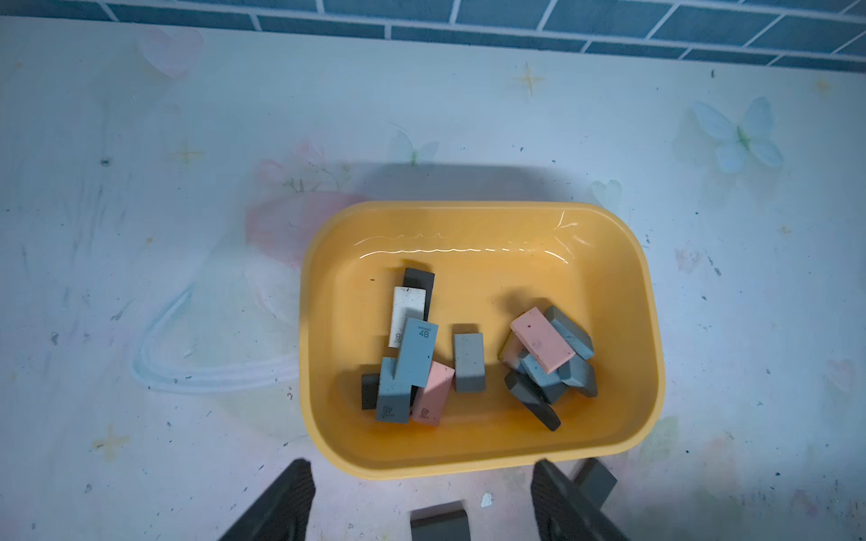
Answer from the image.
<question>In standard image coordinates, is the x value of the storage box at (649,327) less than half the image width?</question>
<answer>No</answer>
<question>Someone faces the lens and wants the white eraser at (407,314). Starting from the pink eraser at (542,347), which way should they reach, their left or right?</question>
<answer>Right</answer>
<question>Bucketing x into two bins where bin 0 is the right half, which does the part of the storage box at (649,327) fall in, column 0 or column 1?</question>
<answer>Column 0</answer>
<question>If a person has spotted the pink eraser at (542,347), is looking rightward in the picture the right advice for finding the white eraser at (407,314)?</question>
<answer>No</answer>
